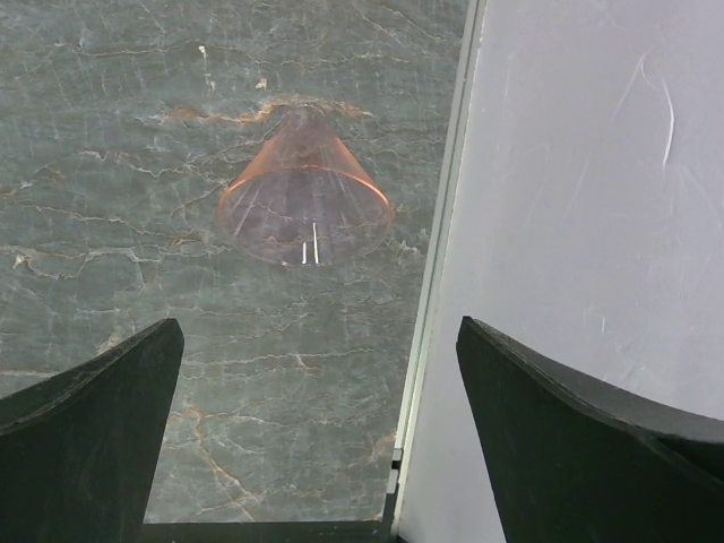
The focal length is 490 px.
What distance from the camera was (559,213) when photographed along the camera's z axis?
41.5 centimetres

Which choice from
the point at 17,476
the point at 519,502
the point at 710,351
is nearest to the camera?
the point at 17,476

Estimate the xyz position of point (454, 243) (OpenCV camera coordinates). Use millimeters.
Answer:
(85, -26, 464)

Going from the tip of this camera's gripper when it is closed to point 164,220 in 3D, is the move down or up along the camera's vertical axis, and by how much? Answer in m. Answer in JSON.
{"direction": "up", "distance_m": 0.053}

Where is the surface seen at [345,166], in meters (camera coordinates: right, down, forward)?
(-0.014, -0.086, 0.402)

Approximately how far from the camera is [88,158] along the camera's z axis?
295 mm

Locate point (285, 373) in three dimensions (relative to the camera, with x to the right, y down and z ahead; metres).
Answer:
(-0.059, 0.078, 0.369)

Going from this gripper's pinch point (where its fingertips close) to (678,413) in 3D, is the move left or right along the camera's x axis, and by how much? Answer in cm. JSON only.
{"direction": "right", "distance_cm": 6.5}

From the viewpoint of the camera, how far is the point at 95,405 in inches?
3.55

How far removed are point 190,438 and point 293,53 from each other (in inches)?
11.72

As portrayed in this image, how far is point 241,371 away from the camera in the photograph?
349 mm

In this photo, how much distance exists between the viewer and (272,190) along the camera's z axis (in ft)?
1.200

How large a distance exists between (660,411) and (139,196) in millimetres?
310

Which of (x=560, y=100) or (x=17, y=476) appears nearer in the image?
(x=17, y=476)

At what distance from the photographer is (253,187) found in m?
0.359

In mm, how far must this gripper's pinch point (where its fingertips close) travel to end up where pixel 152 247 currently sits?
213

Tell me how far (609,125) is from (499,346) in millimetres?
346

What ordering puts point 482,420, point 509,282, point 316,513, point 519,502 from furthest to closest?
point 509,282
point 316,513
point 482,420
point 519,502

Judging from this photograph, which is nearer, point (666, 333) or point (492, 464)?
point (492, 464)

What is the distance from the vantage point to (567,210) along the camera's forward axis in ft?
1.340

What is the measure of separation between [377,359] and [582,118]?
0.866 feet

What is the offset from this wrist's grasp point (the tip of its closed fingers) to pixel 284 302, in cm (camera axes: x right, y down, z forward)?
(-4.6, 0.6, 22.1)

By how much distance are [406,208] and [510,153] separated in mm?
122

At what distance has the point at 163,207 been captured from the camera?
320mm

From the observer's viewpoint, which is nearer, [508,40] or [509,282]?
[509,282]

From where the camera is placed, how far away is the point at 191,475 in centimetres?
32.8

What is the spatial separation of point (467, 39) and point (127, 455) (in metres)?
0.491
